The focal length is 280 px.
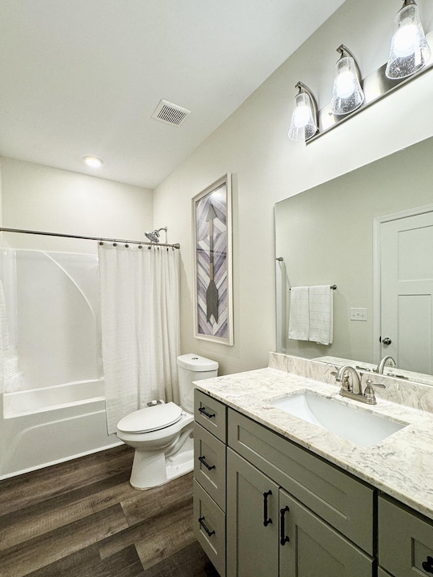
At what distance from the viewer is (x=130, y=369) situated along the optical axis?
236 centimetres

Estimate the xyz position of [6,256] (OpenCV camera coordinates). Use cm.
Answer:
(-182, -27, 247)

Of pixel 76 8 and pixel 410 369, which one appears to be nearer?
pixel 410 369

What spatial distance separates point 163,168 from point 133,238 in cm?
85

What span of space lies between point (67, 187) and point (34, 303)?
1.19 meters

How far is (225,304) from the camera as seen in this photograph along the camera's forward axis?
2.05 meters

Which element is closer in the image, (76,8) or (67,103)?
(76,8)

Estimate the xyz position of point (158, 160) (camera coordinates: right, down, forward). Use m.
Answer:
(-0.54, -1.18, 2.68)

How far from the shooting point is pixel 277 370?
5.15ft

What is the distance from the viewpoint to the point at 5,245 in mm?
2499

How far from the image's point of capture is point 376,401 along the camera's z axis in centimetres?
104

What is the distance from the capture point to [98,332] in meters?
2.60

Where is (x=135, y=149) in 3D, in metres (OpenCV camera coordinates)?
(-0.70, -1.19, 2.49)

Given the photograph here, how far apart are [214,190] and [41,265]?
1.84 m

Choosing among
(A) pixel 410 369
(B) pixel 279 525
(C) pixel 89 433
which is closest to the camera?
(B) pixel 279 525

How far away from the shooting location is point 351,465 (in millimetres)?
630

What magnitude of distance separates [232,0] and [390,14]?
0.66 meters

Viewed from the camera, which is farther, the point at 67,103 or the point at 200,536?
the point at 67,103

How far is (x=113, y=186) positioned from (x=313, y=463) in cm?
317

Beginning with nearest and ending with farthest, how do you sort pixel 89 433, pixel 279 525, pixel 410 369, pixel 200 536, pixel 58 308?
1. pixel 279 525
2. pixel 410 369
3. pixel 200 536
4. pixel 89 433
5. pixel 58 308

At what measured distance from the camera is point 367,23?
1.21 m

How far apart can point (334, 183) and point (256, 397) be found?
41.1 inches

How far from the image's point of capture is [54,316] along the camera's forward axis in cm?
277
